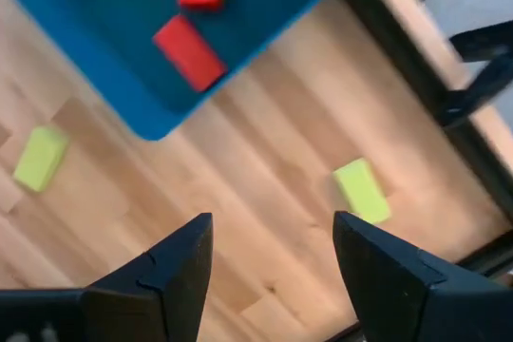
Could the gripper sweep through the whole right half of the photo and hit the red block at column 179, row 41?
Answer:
no
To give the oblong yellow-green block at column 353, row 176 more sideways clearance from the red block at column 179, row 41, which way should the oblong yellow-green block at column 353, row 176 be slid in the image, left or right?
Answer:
right
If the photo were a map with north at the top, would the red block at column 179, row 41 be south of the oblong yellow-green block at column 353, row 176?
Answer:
no
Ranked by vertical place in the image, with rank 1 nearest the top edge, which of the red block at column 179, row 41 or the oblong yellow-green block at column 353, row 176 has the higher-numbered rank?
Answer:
the oblong yellow-green block
